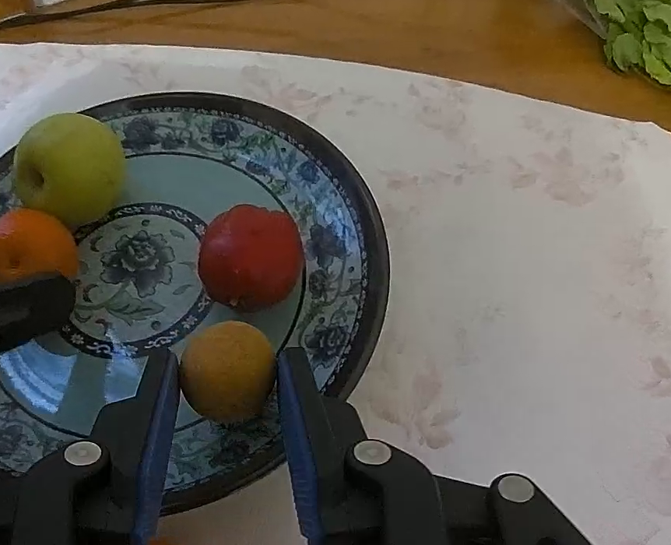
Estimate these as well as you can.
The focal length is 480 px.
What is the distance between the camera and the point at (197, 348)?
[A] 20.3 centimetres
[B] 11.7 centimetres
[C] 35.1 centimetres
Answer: [B]
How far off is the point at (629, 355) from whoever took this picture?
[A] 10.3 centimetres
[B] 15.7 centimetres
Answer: [B]
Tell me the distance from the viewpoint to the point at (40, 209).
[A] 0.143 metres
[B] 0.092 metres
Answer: [A]
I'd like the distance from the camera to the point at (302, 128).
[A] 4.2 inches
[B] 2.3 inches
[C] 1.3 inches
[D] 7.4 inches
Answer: [D]
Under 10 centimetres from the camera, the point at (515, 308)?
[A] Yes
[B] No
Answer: [B]
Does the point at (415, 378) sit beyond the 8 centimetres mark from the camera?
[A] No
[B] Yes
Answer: [B]
